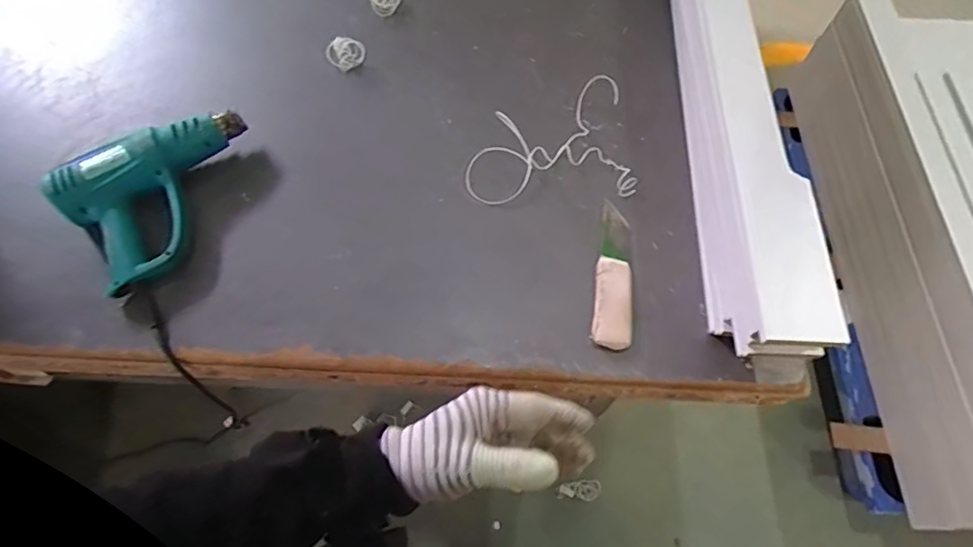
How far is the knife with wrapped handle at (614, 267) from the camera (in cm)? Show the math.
Opposite edges: (611, 203), (611, 351)
Physical size ≈ 18.4 cm
Size in the image = 351 - 203 = 148 px
Focal length ≈ 570 px
Distance = focal length * physical size / size in the image = 570 * 18.4 / 148 = 70.9 cm
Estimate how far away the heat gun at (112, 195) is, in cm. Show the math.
Opposite edges: (66, 218), (247, 125)
Physical size ≈ 24.5 cm
Size in the image = sqrt((247 - 66)^2 + (218 - 125)^2) = 203 px
Distance = focal length * physical size / size in the image = 570 * 24.5 / 203 = 68.8 cm
